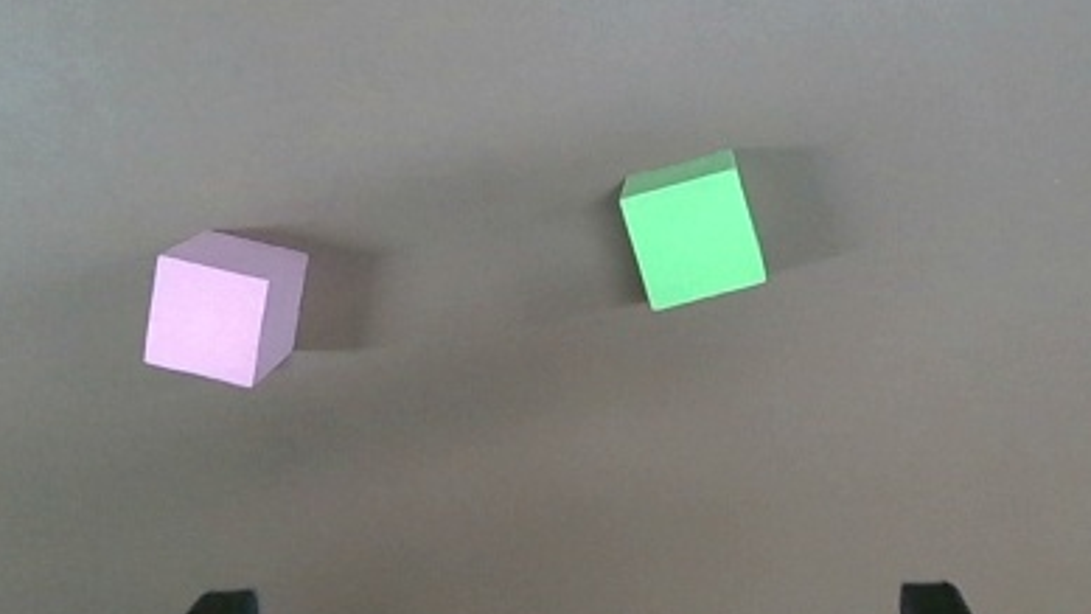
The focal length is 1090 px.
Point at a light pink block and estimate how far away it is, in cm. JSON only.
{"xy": [222, 321], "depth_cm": 55.5}
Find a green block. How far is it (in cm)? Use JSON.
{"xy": [691, 228], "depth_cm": 54.1}
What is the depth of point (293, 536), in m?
0.646
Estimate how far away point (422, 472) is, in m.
0.635
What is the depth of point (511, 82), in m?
0.590
